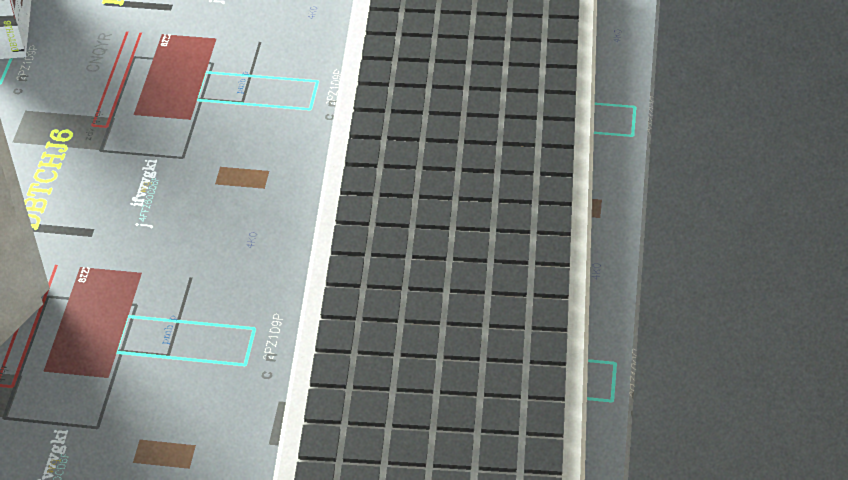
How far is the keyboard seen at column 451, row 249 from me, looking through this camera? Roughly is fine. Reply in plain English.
The depth is 791 millimeters.
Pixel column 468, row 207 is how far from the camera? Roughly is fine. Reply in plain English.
Somewhere near 804 millimeters.
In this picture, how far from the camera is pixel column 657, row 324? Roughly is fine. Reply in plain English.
1723 millimeters or so.
